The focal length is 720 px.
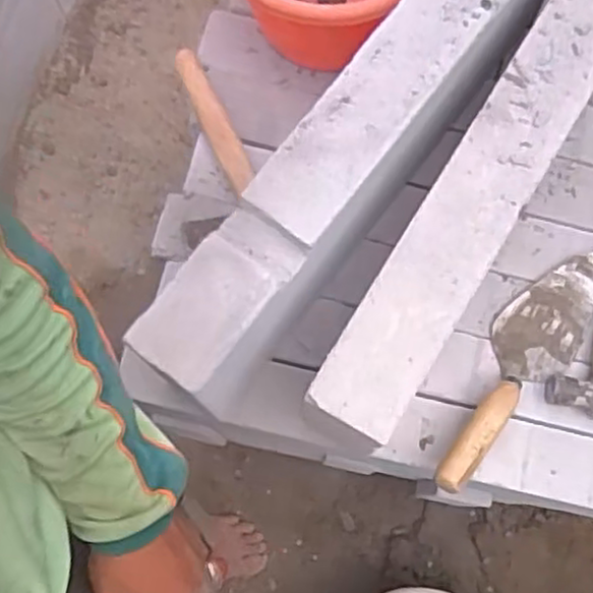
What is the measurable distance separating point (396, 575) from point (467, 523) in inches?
6.15

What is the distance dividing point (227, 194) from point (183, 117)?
2.401ft

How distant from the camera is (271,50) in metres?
0.840

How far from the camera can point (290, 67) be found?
83.5 centimetres

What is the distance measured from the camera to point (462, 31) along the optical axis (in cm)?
62.5

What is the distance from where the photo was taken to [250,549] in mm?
1222

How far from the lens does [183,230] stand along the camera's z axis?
0.780 meters

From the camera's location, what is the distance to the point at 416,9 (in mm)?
626

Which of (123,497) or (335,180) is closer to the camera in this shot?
(123,497)

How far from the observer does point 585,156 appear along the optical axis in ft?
2.631

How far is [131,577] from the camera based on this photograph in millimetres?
507

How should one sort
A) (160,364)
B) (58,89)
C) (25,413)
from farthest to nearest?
(58,89)
(160,364)
(25,413)

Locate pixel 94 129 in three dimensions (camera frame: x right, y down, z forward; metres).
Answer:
(-0.379, -0.311, 1.460)

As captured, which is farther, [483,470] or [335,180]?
[483,470]

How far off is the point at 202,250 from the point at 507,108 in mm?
275

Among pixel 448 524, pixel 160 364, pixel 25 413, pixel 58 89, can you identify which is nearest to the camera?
pixel 25 413

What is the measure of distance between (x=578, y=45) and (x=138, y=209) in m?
0.967

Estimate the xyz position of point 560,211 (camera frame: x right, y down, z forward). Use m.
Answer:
(0.292, -0.094, 0.787)

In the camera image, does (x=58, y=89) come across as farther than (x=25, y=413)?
Yes

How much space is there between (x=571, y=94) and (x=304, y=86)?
1.037 feet

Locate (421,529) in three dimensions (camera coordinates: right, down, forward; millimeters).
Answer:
(218, 408, 1214)

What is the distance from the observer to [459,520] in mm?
1225

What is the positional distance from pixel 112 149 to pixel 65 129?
0.309 feet
